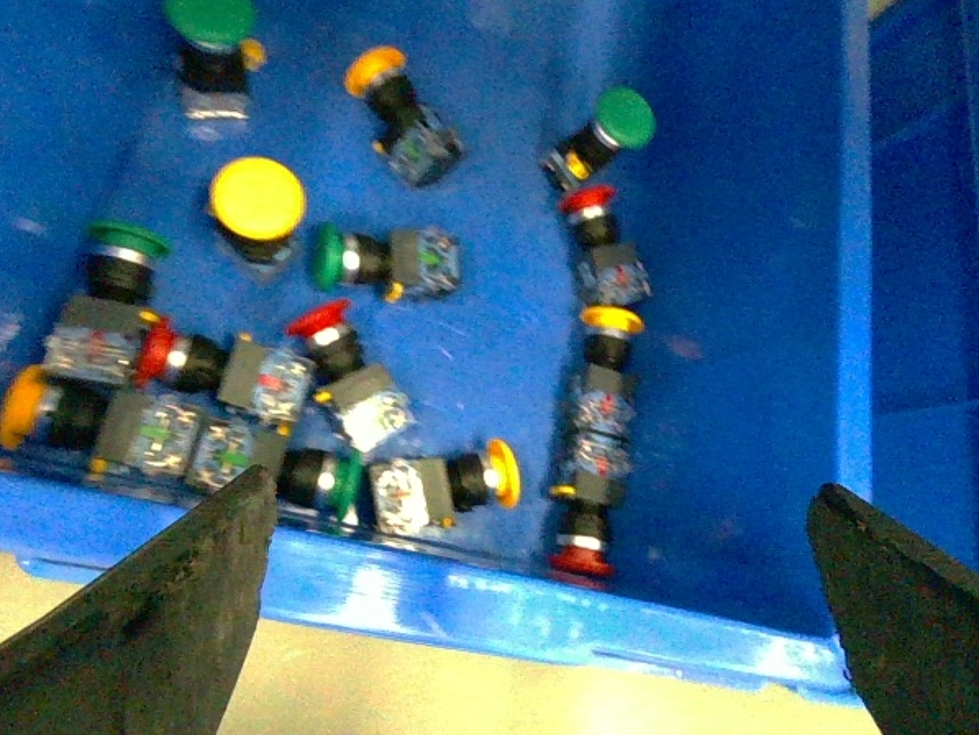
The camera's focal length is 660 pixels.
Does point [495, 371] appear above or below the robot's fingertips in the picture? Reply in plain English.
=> Point [495, 371] appears above the robot's fingertips in the picture.
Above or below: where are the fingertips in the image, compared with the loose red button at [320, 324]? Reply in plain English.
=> In the image, the fingertips are below the loose red button at [320, 324].
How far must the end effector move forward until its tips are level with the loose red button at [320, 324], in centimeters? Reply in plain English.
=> Looking down the gripper's axis, the fingertips are behind the loose red button at [320, 324] by 19.5 cm.
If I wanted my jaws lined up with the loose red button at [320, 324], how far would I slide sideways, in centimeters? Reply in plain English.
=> For the fingers to line up with the loose red button at [320, 324], the hand should shift 8.2 cm to the left.
